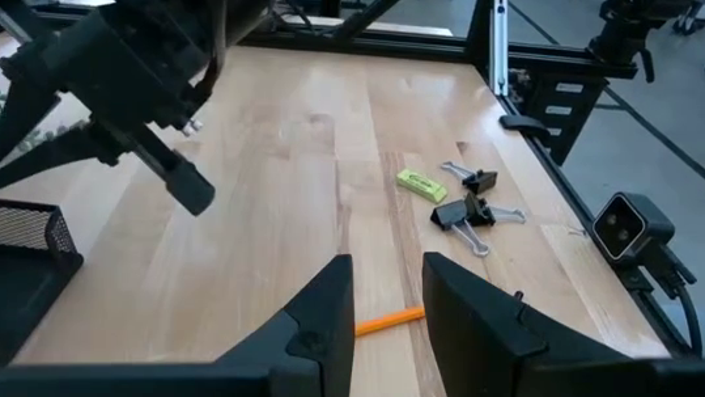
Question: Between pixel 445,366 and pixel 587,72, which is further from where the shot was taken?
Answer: Pixel 587,72

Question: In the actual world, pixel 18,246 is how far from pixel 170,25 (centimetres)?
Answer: Roughly 20.3 cm

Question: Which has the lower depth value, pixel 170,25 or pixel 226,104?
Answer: Pixel 170,25

